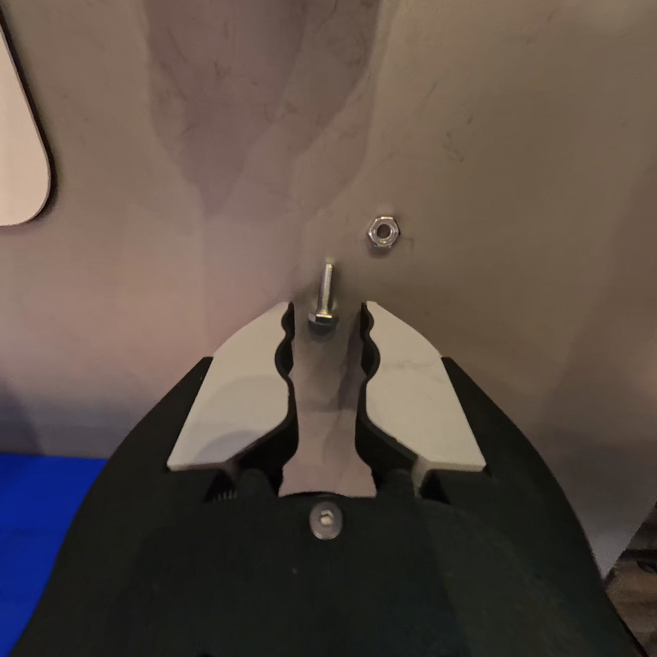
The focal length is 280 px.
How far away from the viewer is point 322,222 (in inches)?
5.28

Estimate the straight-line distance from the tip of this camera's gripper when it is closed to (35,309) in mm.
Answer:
160

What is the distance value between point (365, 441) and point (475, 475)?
0.026 metres

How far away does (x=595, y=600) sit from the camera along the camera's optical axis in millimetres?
43

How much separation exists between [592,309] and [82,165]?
263 mm

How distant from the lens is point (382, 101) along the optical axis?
11.6 cm

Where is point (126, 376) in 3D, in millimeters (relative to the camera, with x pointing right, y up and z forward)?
(-121, -29, 166)

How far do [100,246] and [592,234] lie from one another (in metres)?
0.244

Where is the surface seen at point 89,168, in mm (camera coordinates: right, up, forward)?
(-109, 73, 126)

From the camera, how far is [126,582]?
0.137 feet

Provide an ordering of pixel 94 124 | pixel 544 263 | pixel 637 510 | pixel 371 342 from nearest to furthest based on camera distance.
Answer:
pixel 371 342, pixel 94 124, pixel 544 263, pixel 637 510

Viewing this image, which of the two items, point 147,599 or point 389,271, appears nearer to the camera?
point 147,599

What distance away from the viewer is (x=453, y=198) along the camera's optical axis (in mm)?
130

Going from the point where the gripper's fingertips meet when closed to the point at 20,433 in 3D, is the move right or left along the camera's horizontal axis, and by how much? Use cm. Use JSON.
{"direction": "left", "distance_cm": 20.3}

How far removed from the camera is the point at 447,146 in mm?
122

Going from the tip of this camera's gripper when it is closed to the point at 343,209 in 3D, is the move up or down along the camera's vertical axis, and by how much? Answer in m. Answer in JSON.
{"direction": "up", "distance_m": 0.046}

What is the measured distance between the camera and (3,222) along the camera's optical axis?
13.1 cm

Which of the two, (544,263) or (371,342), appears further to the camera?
(544,263)

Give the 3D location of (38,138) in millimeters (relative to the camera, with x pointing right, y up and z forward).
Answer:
(-125, 82, 119)

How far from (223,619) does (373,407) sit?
4.9cm

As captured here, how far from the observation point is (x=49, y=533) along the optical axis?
13.7cm

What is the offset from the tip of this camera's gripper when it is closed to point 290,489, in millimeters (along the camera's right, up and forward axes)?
(-28, -126, 56)

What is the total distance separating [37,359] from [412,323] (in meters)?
0.219

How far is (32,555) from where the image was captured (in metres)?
0.127

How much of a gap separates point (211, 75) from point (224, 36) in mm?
14

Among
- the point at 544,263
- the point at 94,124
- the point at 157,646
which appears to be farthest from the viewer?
the point at 544,263

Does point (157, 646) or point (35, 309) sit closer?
point (157, 646)
